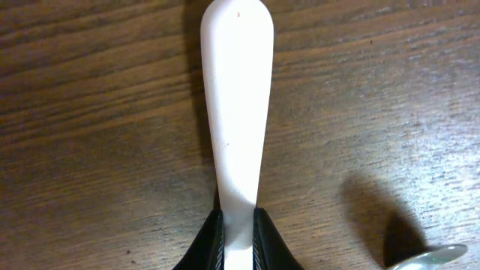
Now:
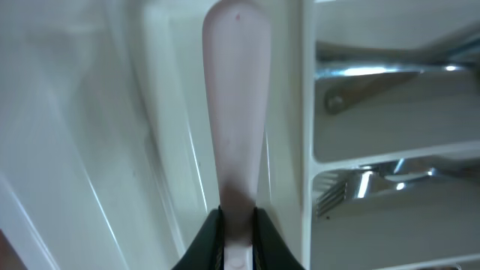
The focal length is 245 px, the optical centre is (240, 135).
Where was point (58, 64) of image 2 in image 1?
out of view
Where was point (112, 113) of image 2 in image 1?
out of view
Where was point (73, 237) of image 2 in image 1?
out of view
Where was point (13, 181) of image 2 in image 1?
out of view
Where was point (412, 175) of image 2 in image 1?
out of view
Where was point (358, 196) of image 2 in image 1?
out of view
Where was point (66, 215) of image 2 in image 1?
out of view
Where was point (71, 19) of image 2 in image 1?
out of view
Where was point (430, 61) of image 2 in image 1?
out of view
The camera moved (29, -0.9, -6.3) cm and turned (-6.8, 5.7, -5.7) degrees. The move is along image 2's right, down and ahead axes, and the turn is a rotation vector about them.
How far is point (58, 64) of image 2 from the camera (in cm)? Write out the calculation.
In image 1: out of view, so can't triangulate
Estimated depth ≈ 14.8 cm
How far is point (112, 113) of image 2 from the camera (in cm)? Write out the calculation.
In image 1: out of view, so can't triangulate
Estimated depth ≈ 16.4 cm
